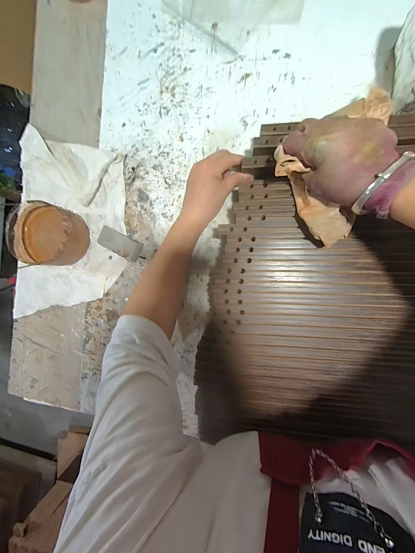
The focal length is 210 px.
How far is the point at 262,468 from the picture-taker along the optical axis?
213mm

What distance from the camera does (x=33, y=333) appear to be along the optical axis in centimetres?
42.3

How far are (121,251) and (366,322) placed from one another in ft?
1.250

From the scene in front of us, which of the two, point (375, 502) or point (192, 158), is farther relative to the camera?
point (192, 158)

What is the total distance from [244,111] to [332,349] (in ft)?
1.288

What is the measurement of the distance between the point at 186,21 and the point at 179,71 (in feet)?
0.262

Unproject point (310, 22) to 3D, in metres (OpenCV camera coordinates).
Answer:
(0.161, -0.398, 0.324)

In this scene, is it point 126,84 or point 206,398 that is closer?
point 206,398

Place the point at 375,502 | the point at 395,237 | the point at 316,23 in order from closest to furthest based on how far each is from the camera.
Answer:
the point at 375,502
the point at 395,237
the point at 316,23

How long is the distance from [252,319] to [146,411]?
17.6 centimetres

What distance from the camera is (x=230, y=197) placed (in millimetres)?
346

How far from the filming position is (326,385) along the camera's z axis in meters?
0.286

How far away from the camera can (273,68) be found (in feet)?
1.092

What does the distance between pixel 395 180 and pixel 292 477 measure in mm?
305

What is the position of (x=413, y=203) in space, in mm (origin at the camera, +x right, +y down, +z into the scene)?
(188, -66, 188)

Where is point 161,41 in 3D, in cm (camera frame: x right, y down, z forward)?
(-7.9, -40.5, 35.6)

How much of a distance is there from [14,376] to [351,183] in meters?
0.665

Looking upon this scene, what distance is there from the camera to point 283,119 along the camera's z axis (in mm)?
333

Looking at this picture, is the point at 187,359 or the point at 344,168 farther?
the point at 187,359

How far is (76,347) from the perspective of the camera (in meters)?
0.406

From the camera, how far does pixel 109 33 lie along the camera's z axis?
368mm

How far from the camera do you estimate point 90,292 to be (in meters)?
0.387

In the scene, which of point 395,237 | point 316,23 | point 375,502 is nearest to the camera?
point 375,502
